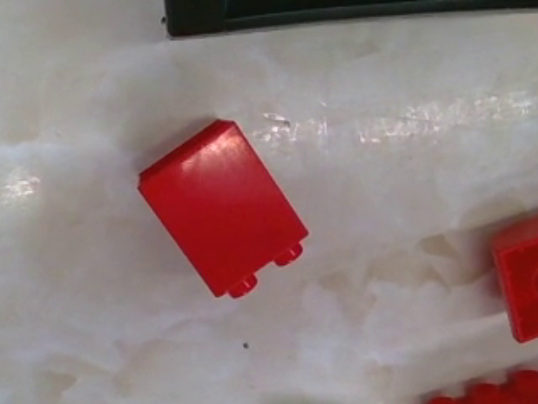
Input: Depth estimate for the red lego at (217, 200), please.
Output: Approximately 18.1 centimetres.
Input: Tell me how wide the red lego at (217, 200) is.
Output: Approximately 3.1 centimetres.
